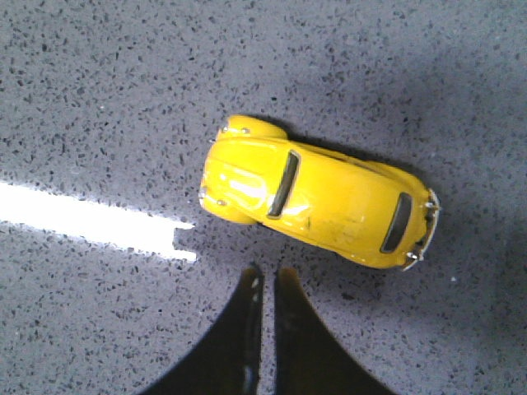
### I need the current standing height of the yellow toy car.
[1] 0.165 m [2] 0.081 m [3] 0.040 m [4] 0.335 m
[3] 0.040 m

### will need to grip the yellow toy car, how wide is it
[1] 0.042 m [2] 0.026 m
[1] 0.042 m

